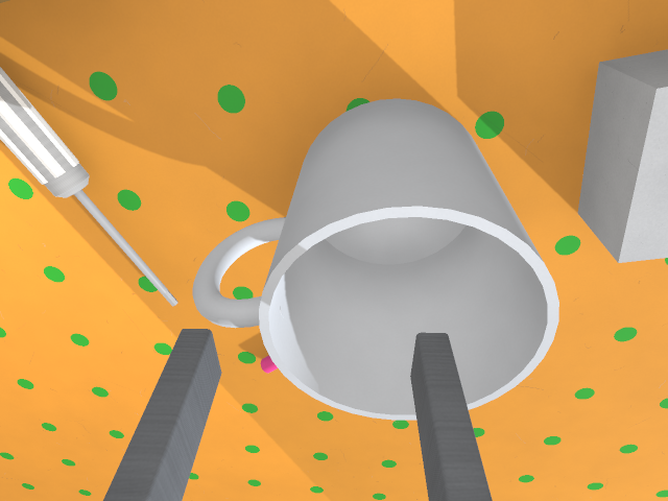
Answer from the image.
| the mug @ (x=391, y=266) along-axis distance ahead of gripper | 8.2 cm |
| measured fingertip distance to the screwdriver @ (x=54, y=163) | 14.6 cm |
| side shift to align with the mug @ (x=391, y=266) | right by 3.4 cm |
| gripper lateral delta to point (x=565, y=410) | right by 16.1 cm |
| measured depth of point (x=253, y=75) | 17.5 cm |
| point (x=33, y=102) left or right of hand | left |
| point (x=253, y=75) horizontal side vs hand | left |
